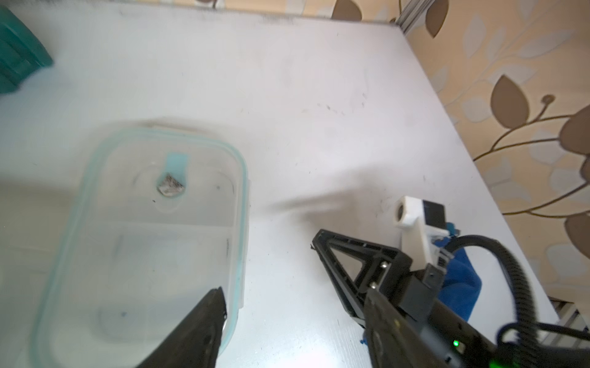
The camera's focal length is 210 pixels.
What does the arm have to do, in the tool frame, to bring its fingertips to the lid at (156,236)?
left: 0.160 meters / down: 0.071 meters / forward: 0.124 meters
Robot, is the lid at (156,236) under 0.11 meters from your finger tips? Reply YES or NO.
NO
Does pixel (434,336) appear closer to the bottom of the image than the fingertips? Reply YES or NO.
YES
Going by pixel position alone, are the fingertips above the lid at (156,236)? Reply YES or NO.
NO
